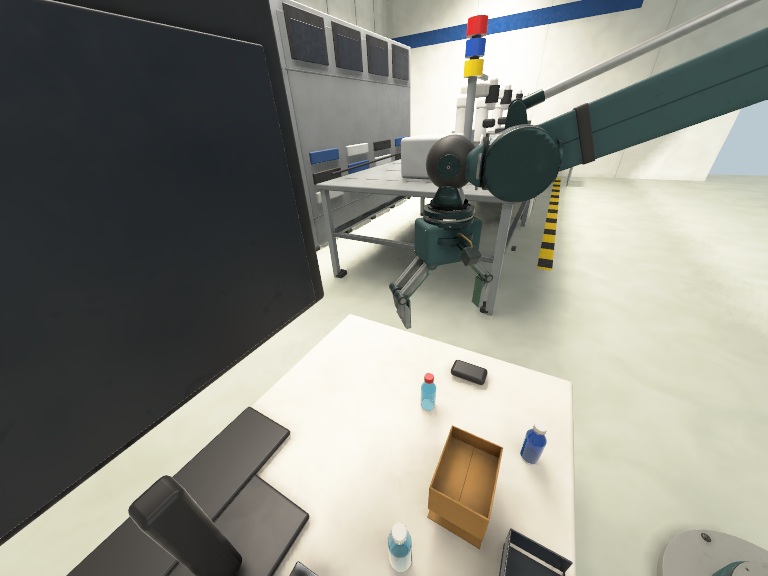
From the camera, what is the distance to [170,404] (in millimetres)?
340

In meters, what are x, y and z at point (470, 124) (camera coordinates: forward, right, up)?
(3.083, 0.953, 1.801)

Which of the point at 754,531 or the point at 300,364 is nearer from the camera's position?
the point at 300,364

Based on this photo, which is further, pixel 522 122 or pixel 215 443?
pixel 215 443

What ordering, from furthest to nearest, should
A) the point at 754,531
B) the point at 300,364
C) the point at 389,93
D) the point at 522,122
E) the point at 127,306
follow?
the point at 389,93 > the point at 754,531 > the point at 300,364 > the point at 522,122 > the point at 127,306

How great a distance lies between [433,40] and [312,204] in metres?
6.533

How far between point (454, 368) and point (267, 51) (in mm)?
799

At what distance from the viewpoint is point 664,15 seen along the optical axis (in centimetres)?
507.8

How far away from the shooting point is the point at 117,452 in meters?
0.311

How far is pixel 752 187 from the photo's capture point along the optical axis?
204.08 inches

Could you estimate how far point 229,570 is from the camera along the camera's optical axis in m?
0.460

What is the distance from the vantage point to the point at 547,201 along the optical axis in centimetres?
506.2

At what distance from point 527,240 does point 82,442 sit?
3993 mm

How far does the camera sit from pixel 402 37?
23.485 feet

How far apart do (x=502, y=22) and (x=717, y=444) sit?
820.0 centimetres

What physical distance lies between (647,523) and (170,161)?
1822 mm

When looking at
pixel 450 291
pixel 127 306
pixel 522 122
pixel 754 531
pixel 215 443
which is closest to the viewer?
pixel 127 306

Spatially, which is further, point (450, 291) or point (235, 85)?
point (450, 291)

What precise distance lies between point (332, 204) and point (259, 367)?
7.859ft

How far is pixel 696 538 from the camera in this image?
39.97 inches

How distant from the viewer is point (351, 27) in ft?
10.825

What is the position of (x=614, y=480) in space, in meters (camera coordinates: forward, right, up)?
(1.226, 1.010, -0.843)

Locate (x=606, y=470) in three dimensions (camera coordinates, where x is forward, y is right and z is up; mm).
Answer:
(1261, 1003, -823)
